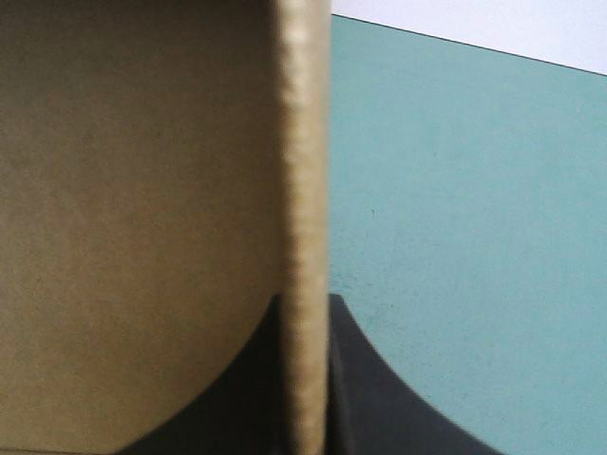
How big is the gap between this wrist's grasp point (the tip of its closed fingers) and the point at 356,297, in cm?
29.7

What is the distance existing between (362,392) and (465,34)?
507 mm

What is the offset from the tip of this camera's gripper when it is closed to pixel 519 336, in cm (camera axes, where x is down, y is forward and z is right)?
(7.9, 27.9, 18.2)

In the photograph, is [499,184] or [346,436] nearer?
[346,436]

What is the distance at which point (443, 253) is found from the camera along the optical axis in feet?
1.396

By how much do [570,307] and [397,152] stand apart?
0.204 metres

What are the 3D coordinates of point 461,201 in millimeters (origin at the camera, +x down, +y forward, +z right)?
(-4, 443, 150)

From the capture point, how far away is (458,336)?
40.1cm

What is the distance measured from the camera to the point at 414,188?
0.447 m

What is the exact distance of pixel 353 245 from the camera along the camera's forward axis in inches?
16.86

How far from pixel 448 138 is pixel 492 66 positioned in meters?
0.099

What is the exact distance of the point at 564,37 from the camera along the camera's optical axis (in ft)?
1.655

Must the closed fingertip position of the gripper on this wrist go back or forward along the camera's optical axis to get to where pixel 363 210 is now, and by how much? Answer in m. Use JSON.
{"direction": "forward", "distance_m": 0.317}

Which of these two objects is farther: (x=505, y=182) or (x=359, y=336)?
(x=505, y=182)

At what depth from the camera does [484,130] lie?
468 mm

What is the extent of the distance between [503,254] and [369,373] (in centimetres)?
38.3

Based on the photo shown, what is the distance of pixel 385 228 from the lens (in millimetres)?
433

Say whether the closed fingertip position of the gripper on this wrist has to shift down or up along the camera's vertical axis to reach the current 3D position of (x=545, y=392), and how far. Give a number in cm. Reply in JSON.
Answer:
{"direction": "down", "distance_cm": 12.1}

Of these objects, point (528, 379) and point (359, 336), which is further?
point (528, 379)

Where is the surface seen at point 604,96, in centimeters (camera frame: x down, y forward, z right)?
(-11.1, 48.1, 30.7)

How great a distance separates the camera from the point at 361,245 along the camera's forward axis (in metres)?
0.428

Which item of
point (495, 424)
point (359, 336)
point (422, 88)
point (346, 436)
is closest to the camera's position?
point (346, 436)

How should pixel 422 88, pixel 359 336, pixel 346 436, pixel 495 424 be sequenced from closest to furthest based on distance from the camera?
pixel 346 436, pixel 359 336, pixel 495 424, pixel 422 88

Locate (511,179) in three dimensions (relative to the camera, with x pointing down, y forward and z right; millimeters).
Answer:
(-25, 450, 199)

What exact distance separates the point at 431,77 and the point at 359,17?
4.12 inches

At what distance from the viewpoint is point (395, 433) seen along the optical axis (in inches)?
2.53

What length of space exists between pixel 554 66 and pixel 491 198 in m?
0.168
